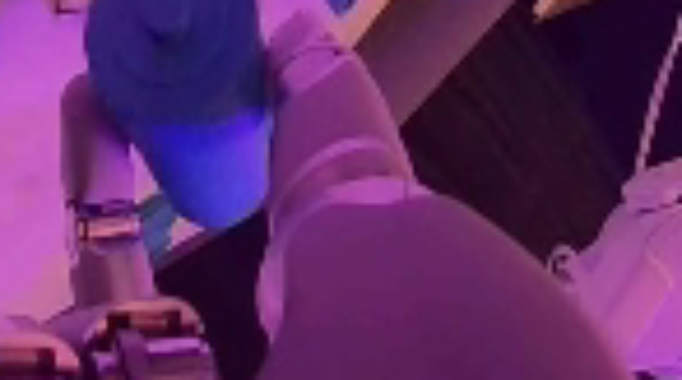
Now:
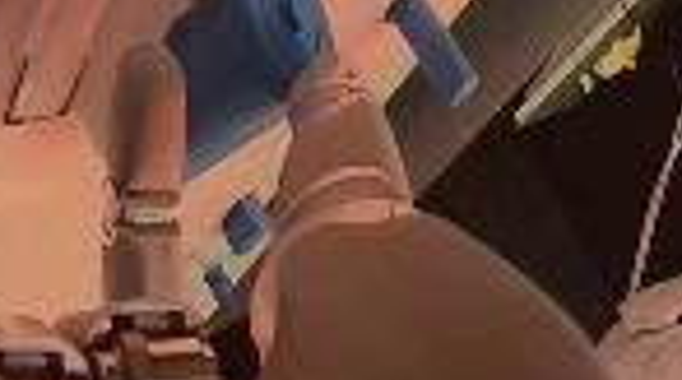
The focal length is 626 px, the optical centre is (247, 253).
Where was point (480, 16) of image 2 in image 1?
out of view
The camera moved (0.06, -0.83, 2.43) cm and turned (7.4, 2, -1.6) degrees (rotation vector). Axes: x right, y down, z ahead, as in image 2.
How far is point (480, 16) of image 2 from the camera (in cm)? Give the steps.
Same point in image 1: out of view, so can't triangulate
Depth: about 36.4 cm
